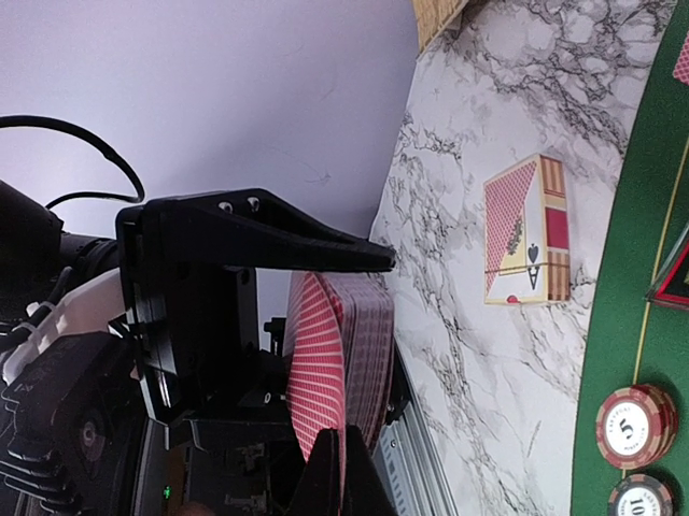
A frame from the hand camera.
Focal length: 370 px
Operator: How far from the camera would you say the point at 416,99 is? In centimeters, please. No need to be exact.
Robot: I'd estimate 45 centimeters.
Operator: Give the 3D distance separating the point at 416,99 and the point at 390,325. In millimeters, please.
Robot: 422 millimeters or so.
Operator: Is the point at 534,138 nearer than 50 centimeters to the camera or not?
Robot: Yes.
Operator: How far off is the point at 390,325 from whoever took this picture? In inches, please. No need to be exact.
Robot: About 4 inches from the camera.
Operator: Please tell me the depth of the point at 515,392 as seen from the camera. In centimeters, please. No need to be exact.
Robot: 23 centimeters or so.
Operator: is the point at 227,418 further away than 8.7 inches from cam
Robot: No.
